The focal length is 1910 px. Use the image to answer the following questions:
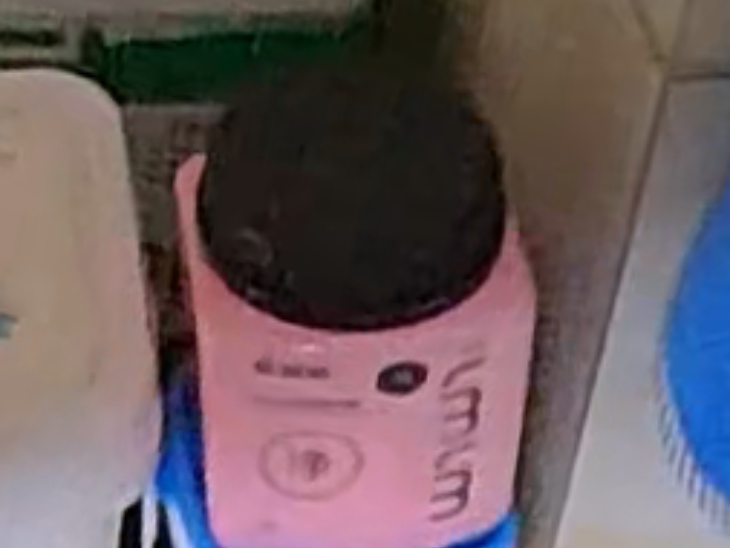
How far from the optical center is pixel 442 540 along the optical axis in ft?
1.705

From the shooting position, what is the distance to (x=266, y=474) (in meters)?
0.495

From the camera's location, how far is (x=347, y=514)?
510 millimetres

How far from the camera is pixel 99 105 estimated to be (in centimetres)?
56.5

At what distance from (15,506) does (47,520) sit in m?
0.012

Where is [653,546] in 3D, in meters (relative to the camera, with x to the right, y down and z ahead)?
(0.086, 0.082, 0.576)

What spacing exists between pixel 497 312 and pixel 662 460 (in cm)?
10.6

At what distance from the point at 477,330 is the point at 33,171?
0.153 metres

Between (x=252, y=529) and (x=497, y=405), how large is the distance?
0.250 feet

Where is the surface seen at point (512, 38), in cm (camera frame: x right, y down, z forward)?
(4.7, -7.6, 61.8)

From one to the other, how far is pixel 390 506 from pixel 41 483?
93 millimetres

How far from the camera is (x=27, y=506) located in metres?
0.503

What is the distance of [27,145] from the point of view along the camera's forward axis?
553mm

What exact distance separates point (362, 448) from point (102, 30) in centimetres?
17.4

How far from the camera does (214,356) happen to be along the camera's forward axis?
1.551 feet

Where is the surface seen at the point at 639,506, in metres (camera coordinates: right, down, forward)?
(0.081, 0.069, 0.570)

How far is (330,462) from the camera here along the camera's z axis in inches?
19.46

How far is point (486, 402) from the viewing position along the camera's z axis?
0.490 m
